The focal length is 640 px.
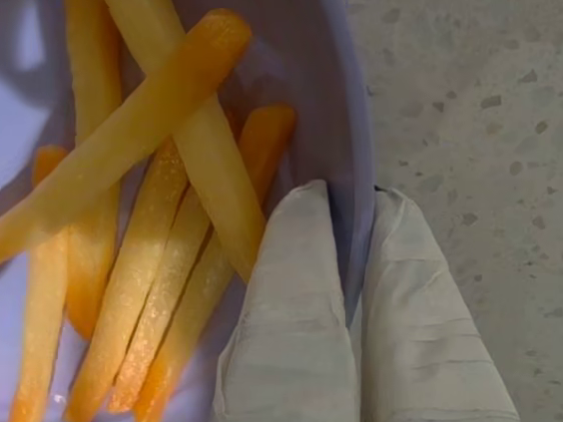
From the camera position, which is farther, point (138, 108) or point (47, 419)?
point (47, 419)

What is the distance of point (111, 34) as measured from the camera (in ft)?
0.43

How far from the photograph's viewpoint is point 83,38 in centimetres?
13.1

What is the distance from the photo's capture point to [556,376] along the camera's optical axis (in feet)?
0.52

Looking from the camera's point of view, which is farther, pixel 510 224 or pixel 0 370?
pixel 0 370

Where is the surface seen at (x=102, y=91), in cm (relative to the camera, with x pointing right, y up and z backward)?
(-3.7, 2.5, -13.4)

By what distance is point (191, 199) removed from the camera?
0.465 ft

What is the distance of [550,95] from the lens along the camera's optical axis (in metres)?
0.12

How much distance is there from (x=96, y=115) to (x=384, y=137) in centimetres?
6.0

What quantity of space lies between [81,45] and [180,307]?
0.208ft

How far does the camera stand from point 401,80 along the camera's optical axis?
4.94 inches

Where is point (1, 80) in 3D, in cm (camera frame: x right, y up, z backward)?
(-6.0, 2.8, -14.1)

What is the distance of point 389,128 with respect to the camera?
0.429ft

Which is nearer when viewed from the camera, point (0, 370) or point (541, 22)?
point (541, 22)

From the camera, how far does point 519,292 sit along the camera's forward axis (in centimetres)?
14.7

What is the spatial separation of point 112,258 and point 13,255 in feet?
0.07

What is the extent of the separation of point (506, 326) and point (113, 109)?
10.3 centimetres

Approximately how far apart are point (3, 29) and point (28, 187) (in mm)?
37

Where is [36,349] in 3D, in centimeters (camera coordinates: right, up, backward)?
(-6.4, -3.6, -16.7)

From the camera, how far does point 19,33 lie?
0.14m
